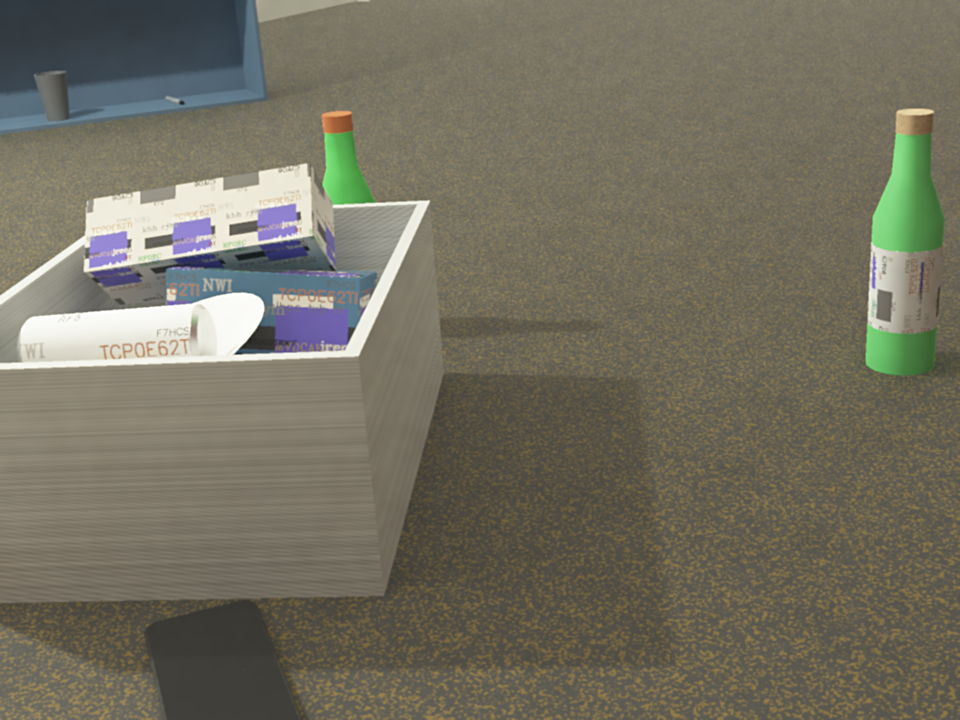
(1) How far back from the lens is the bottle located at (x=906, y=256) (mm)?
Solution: That's 1058 mm.
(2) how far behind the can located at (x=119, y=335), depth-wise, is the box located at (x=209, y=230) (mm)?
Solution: by 145 mm
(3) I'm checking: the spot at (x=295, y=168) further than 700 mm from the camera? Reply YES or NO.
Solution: YES.
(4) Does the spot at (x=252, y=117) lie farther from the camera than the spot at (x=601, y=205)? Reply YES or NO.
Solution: YES.
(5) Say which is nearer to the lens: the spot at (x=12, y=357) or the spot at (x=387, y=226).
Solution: The spot at (x=12, y=357) is nearer.
